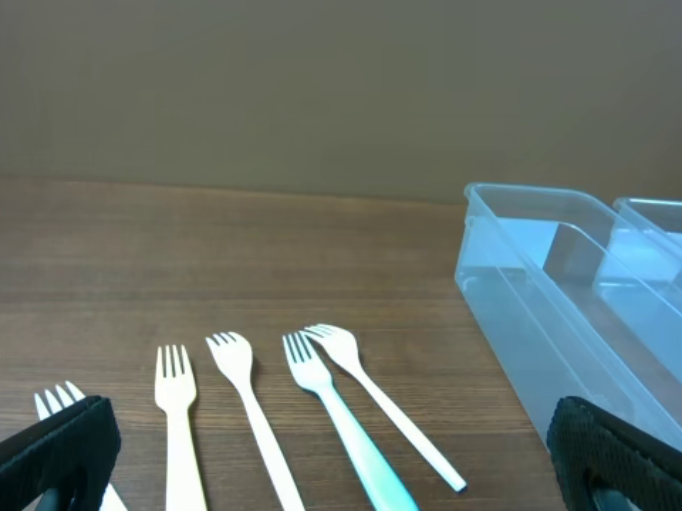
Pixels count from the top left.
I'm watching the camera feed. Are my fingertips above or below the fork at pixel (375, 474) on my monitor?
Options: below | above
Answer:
above
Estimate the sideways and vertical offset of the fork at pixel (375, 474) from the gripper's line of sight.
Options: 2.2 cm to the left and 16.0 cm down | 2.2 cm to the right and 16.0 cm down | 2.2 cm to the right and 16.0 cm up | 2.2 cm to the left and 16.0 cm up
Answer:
2.2 cm to the right and 16.0 cm down
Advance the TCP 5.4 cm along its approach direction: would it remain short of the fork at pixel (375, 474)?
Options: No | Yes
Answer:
Yes
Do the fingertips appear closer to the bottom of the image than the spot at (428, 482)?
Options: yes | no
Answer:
no
